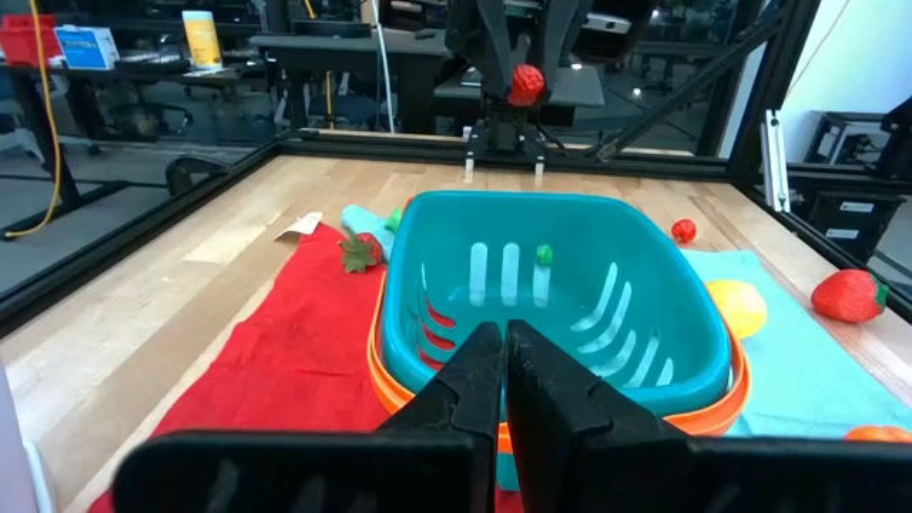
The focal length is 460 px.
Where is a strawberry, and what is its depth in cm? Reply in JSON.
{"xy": [850, 294], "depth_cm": 37.2}
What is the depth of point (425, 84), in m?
0.986
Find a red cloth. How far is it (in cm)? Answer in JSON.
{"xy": [287, 378], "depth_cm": 29.5}
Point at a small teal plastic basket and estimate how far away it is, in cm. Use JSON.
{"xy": [616, 299], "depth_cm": 33.1}
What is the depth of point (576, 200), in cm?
35.1
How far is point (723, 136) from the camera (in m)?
3.556
